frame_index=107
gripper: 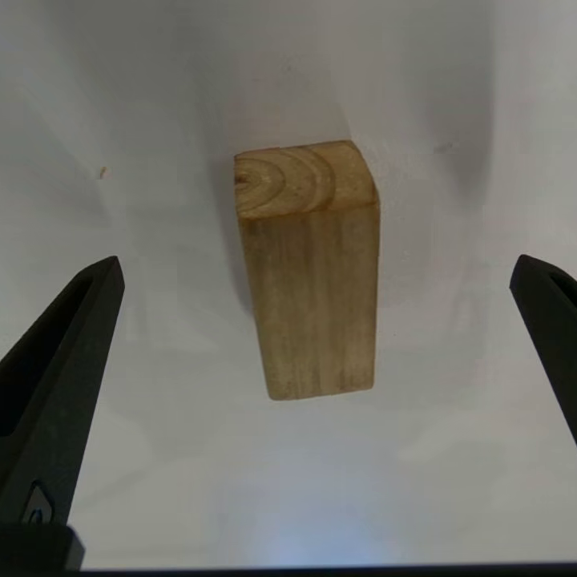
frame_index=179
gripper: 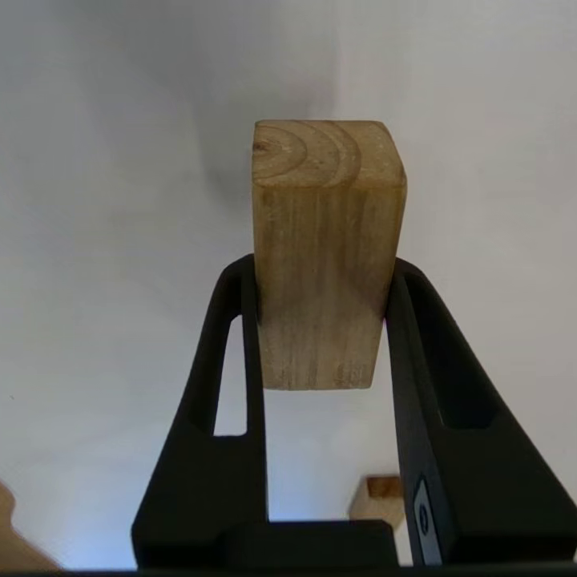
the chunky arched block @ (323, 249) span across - 0.028 metres
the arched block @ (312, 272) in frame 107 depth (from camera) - 0.113 metres
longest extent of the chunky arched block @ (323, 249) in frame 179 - 0.062 metres
